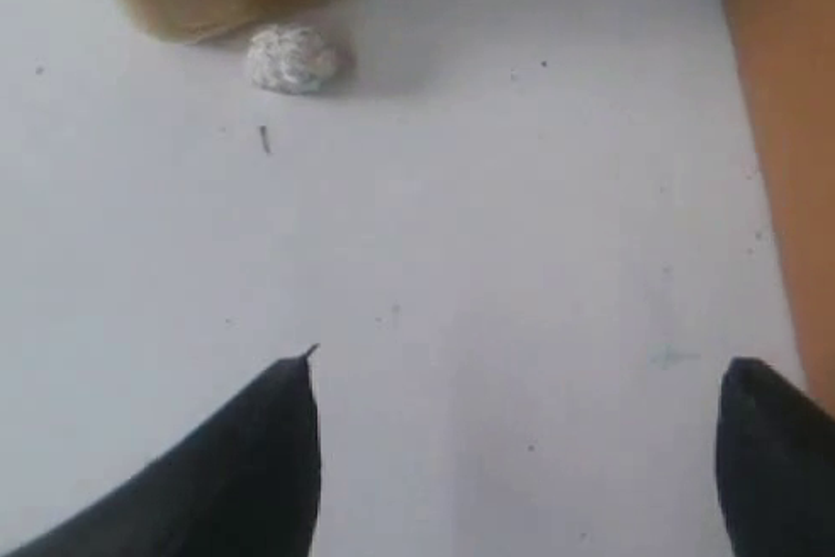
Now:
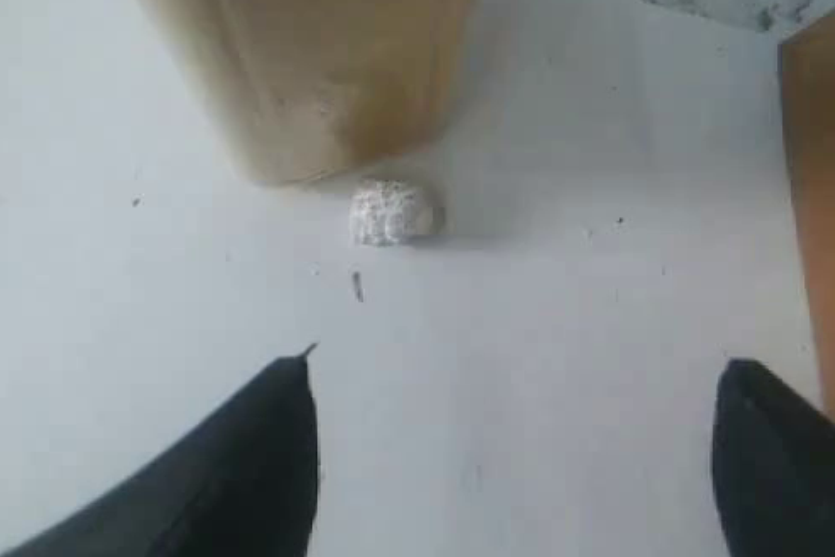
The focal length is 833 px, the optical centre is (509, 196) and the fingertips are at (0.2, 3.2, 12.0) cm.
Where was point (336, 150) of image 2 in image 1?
[234, 2]
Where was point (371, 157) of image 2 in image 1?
[271, 3]
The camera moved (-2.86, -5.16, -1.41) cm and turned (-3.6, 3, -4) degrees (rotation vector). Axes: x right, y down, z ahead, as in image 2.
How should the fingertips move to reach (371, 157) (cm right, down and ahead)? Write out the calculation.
Match in image 1: (271, 3)
Lens distortion: small
Without the rotation = (271, 3) rotated by (3.6, -3, 4) degrees = (235, -75)
Shift in y = -75 − 157 = -232 px
Pixels from centre = -75 − 196 = -271 px
Depth = (focal length × move down − pixels from centre × move ahead) ÷ shift = (833 × (-5.16) − (-271) × (-1.41)) ÷ (-232) = (-4298.28 − 382.11) ÷ (-232) = -4680.39 ÷ (-232) = 20.2 cm
Right of the camera = (x − centre x) × depth ÷ focal length = (371 − 509) × 20.2 ÷ 833 = -3.3 cm
Down from the camera = (y − centre y) × depth ÷ focal length = (157 − 196) × 20.2 ÷ 833 = -0.9 cm
From the fingertips = (right, down, depth) − fingertips = (-3.3, -0.9, 20.2) − (0.2, 3.2, 12.0) = (-3.5, -4.1, 8.2) cm
Would the fingertips close on that exact spot? no
